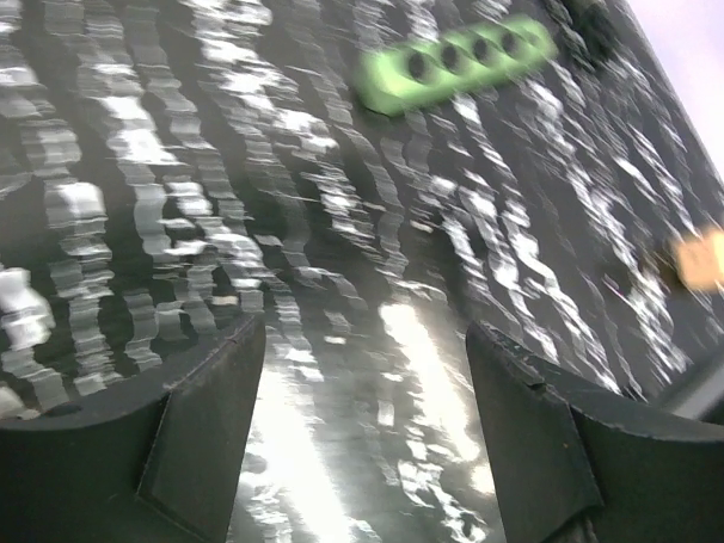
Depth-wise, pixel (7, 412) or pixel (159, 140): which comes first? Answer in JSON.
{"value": "pixel (7, 412)"}
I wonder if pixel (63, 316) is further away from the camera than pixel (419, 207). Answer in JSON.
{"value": false}
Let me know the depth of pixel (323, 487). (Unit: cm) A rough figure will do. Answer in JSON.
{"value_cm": 34}
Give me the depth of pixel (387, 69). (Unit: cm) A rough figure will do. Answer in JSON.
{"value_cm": 43}
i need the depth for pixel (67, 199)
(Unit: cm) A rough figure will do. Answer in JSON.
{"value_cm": 33}
